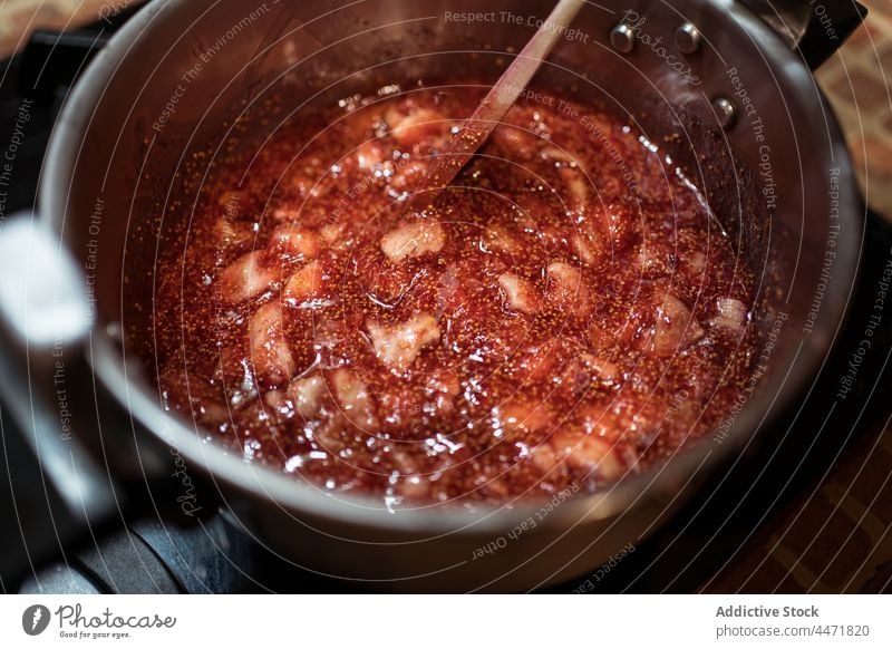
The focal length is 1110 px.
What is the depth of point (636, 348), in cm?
39.0
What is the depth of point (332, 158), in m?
0.440
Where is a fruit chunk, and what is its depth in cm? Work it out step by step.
Pixel: (403, 340)
Edges: (375, 352), (438, 325)
Size in the image = sqrt((438 - 375)^2 + (352 - 325)^2) = 69 px
Actual size: about 2.4 cm
Depth = focal length * actual size / size in the image = 1110 * 2.4 / 69 = 38.6 cm
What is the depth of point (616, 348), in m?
0.390
